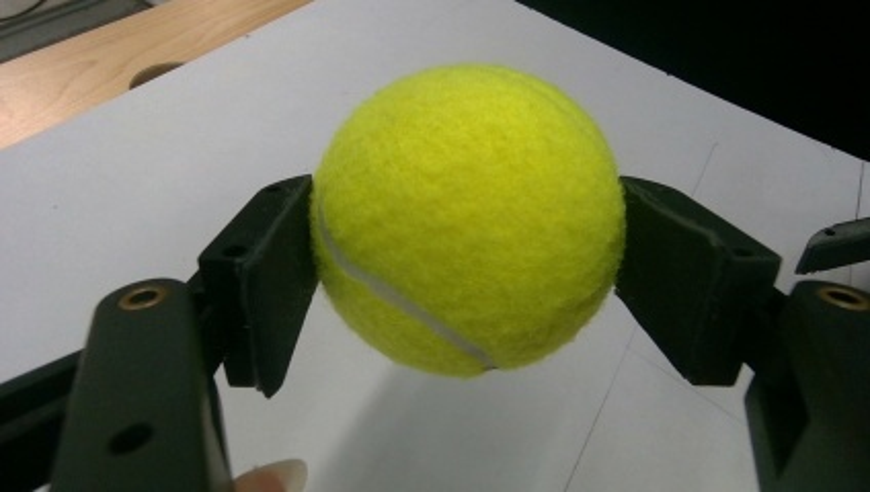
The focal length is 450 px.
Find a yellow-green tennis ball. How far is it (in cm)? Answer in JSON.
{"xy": [468, 208], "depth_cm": 6.4}
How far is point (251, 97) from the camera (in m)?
0.267
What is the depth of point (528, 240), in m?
0.066
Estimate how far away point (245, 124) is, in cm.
25.3
